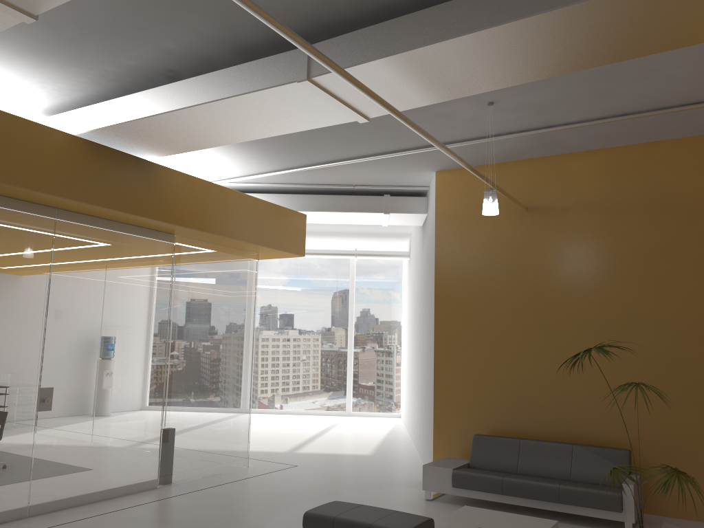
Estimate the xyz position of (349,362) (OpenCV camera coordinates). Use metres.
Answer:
(-0.07, 2.71, 16.75)

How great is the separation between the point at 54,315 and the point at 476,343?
534cm

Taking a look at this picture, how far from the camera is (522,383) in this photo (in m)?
8.10

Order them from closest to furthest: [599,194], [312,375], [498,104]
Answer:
1. [498,104]
2. [599,194]
3. [312,375]

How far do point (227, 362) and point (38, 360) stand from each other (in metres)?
2.90

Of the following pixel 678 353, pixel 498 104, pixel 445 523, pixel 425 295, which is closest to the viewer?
pixel 445 523

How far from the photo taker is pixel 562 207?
26.6 ft

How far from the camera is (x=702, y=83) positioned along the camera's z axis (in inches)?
236

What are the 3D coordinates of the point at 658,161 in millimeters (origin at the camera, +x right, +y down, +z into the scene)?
(3815, -1277, 7576)

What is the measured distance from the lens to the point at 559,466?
727 cm

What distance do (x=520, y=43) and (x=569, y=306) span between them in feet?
14.4

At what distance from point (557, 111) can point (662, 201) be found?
1.93 meters

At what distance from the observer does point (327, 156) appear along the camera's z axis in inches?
338

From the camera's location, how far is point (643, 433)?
7.28 m

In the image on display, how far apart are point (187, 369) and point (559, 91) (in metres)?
5.79

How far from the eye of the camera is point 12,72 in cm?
617

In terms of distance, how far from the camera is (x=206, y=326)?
8.64 meters

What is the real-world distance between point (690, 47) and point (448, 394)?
5.23 m

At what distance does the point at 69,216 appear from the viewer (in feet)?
22.7

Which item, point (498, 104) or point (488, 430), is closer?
point (498, 104)

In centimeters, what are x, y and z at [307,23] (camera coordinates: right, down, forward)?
(-37, -201, 507)

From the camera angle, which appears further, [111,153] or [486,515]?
[111,153]
